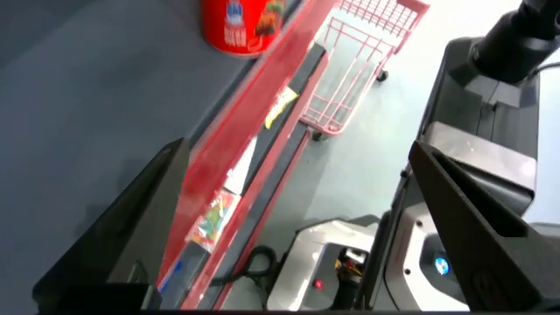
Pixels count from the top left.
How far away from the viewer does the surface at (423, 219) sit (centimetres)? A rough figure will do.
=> Roughly 34 centimetres from the viewpoint.
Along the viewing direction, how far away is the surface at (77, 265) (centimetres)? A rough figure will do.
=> Maybe 7 centimetres.
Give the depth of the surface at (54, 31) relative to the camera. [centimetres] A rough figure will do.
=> It's 22 centimetres away.
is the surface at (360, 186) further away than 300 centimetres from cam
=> no
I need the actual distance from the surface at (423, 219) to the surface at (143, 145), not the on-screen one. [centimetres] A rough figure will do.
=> About 31 centimetres apart.
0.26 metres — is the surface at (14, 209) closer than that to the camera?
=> yes
